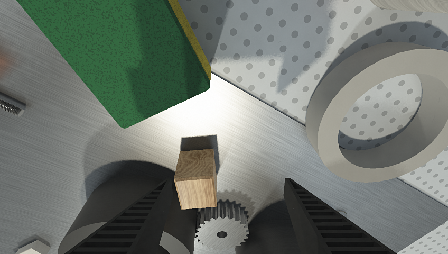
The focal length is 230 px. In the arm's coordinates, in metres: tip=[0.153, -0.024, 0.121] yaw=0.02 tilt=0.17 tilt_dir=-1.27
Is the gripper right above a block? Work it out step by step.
Block: pixel (196, 179)
Spot straight below the gripper: (223, 125)
Offset right in the picture ≈ -0.020 m
Offset up in the picture ≈ -0.024 m
Picture right, in the arm's axes = (cos(yaw), sin(yaw)) = (cos(0.02), sin(0.02)) = (1.000, 0.020)
Picture up, in the arm's axes = (-sin(yaw), cos(yaw)) = (-0.020, 1.000)
Move = offset right × picture right + offset up × picture up = -0.020 × (1.000, 0.020) + (-0.024) × (-0.020, 1.000) = (-0.020, -0.024) m
Goal = tip + move = (0.153, -0.024) + (-0.020, -0.024) = (0.133, -0.048) m
Length of the move = √((-0.020)² + (-0.024)²) = 0.031 m
Lined up (within 0.02 m)? 0.031 ≥ 0.02, so no
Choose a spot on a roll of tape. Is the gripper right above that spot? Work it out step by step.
Roll of tape: pixel (361, 79)
Spot straight below the gripper: (223, 125)
Offset right in the picture ≈ 0.086 m
Offset up in the picture ≈ 0.042 m
Picture right, in the arm's axes = (cos(yaw), sin(yaw)) = (cos(0.02), sin(0.02)) = (1.000, 0.020)
Picture up, in the arm's axes = (-sin(yaw), cos(yaw)) = (-0.020, 1.000)
Move = offset right × picture right + offset up × picture up = 0.086 × (1.000, 0.020) + 0.042 × (-0.020, 1.000) = (0.085, 0.044) m
Goal = tip + move = (0.153, -0.024) + (0.085, 0.044) = (0.238, 0.020) m
Length of the move = √(0.085² + 0.044²) = 0.096 m
Lined up (within 0.02 m)? 0.096 ≥ 0.02, so no
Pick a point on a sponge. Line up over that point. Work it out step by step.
Sponge: pixel (127, 52)
Spot straight below the gripper: (223, 125)
Offset right in the picture ≈ -0.048 m
Offset up in the picture ≈ 0.066 m
Picture right, in the arm's axes = (cos(yaw), sin(yaw)) = (cos(0.02), sin(0.02)) = (1.000, 0.020)
Picture up, in the arm's axes = (-sin(yaw), cos(yaw)) = (-0.020, 1.000)
Move = offset right × picture right + offset up × picture up = -0.048 × (1.000, 0.020) + 0.066 × (-0.020, 1.000) = (-0.049, 0.065) m
Goal = tip + move = (0.153, -0.024) + (-0.049, 0.065) = (0.104, 0.041) m
Length of the move = √((-0.049)² + 0.065²) = 0.081 m
Already lined up (within 0.02 m)? 0.081 ≥ 0.02, so no
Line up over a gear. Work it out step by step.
Gear: pixel (221, 222)
Spot straight below the gripper: (223, 125)
Offset right in the picture ≈ -0.004 m
Offset up in the picture ≈ -0.097 m
Picture right, in the arm's axes = (cos(yaw), sin(yaw)) = (cos(0.02), sin(0.02)) = (1.000, 0.020)
Picture up, in the arm's axes = (-sin(yaw), cos(yaw)) = (-0.020, 1.000)
Move = offset right × picture right + offset up × picture up = -0.004 × (1.000, 0.020) + (-0.097) × (-0.020, 1.000) = (-0.002, -0.097) m
Goal = tip + move = (0.153, -0.024) + (-0.002, -0.097) = (0.151, -0.121) m
Length of the move = √((-0.002)² + (-0.097)²) = 0.097 m
Already lined up (within 0.02 m)? 0.097 ≥ 0.02, so no
